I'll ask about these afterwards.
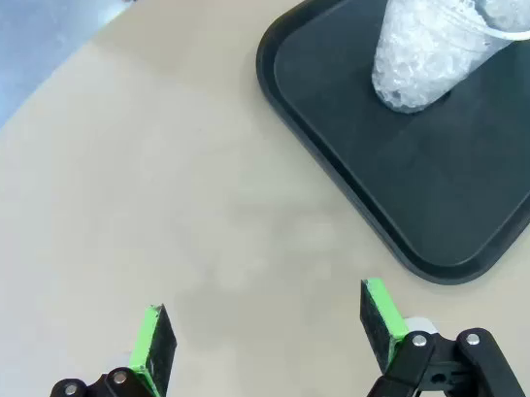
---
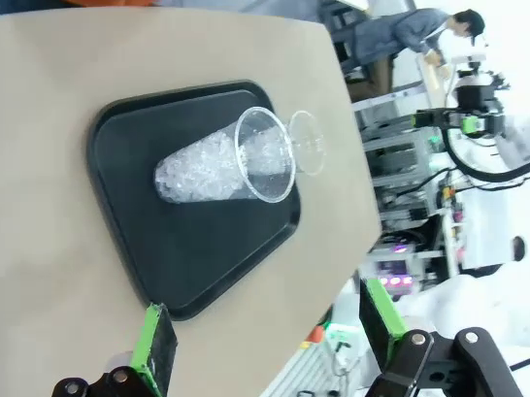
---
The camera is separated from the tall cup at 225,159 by 12.3 inches.
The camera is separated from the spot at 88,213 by 13.0 inches.
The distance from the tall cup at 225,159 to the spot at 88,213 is 6.2 inches.
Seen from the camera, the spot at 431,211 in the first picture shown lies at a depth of 10.3 inches.
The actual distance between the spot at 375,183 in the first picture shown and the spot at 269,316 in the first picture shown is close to 5.3 inches.
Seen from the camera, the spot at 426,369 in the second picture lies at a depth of 3.7 inches.
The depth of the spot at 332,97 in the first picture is 10.9 inches.
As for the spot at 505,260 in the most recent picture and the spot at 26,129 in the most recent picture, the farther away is the spot at 505,260 in the most recent picture.
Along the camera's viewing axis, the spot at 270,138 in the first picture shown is 11.0 inches out.
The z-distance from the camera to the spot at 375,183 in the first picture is 10.5 inches.
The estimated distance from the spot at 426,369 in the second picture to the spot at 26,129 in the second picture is 14.2 inches.
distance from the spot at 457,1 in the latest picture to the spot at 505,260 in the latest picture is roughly 108.6 inches
